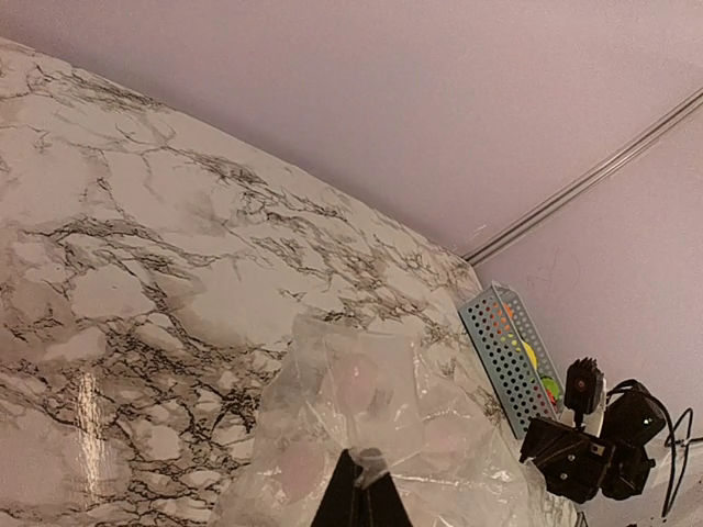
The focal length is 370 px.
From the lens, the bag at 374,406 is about three hundred thirty-nine millimetres away.
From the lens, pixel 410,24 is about three hundred seventy-three millimetres away.
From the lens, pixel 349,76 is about four hundred fifteen millimetres away.
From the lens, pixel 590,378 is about three hundred three millimetres away.
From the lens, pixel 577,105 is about five hundred seventy-nine millimetres away.
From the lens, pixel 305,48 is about three hundred sixty-four millimetres away.
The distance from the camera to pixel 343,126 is four hundred eighty millimetres.
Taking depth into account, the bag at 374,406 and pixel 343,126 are three hundred fifty-eight millimetres apart.
